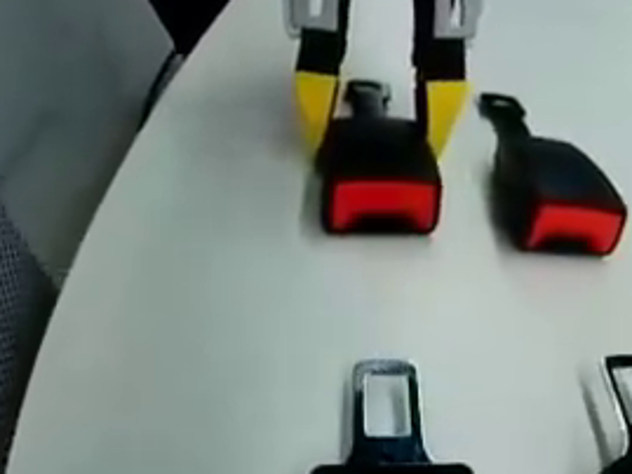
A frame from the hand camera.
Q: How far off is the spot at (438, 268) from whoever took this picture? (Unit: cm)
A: 20.9
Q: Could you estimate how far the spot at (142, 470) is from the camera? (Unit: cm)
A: 14.6
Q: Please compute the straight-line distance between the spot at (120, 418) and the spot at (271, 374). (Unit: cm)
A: 5.8
